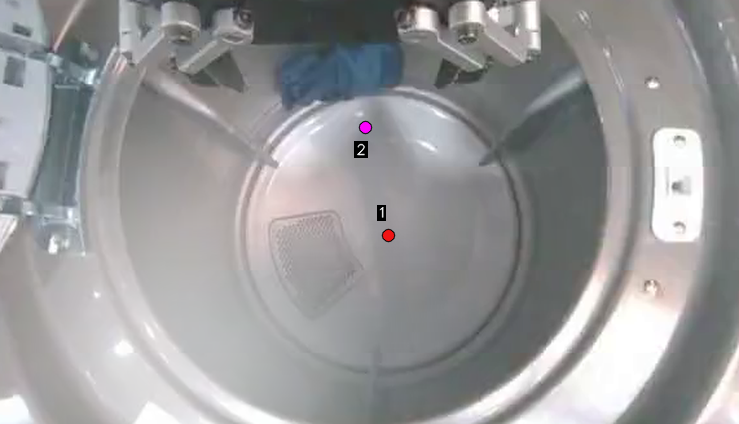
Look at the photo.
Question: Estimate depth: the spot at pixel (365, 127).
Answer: 6 inches

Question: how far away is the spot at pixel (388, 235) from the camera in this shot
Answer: 6 inches

